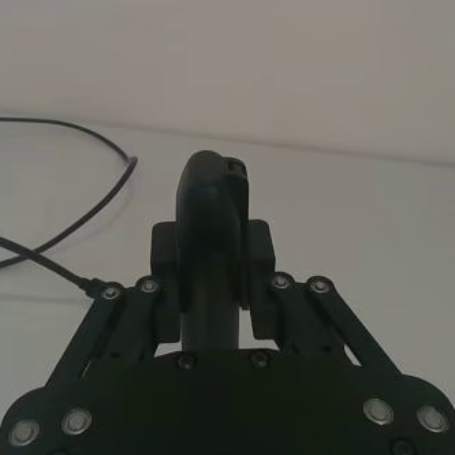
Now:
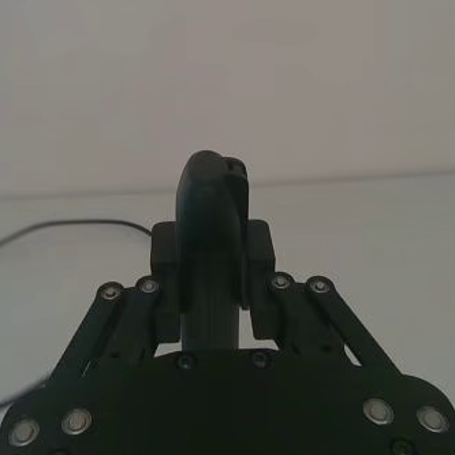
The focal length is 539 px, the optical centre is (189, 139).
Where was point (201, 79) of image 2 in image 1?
[178, 31]
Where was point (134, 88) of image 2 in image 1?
[109, 30]
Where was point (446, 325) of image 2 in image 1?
[385, 297]
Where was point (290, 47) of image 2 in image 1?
[272, 11]
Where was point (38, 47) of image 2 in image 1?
out of view
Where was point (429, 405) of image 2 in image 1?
on the gripper
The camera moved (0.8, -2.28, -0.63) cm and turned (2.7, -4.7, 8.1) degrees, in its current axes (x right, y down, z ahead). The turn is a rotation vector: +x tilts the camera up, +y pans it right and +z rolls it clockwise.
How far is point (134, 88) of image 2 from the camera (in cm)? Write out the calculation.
In image 1: (109, 30)
Lens distortion: small
Without the rotation = (109, 30) rotated by (-2.7, 4.7, -8.1) degrees = (142, 66)
Disparity in y = 66 - 88 = -22 px
Pixels from centre = 66 - 139 = -73 px
Depth = (focal length * move down - pixels from centre * move ahead) / disparity = (539 * (-2.28) - (-73) * (-0.63)) / (-22) = (-1228.92 - 45.99) / (-22) = -1274.91 / (-22) = 58.0 cm
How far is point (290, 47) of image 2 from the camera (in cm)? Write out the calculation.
In image 1: (272, 11)
Lens distortion: small
Without the rotation = (272, 11) rotated by (-2.7, 4.7, -8.1) degrees = (299, 22)
Disparity in y = 22 - 47 = -25 px
Pixels from centre = 22 - 139 = -117 px
Depth = (focal length * move down - pixels from centre * move ahead) / disparity = (539 * (-2.28) - (-117) * (-0.63)) / (-25) = (-1228.92 - 73.71) / (-25) = -1302.63 / (-25) = 52.1 cm
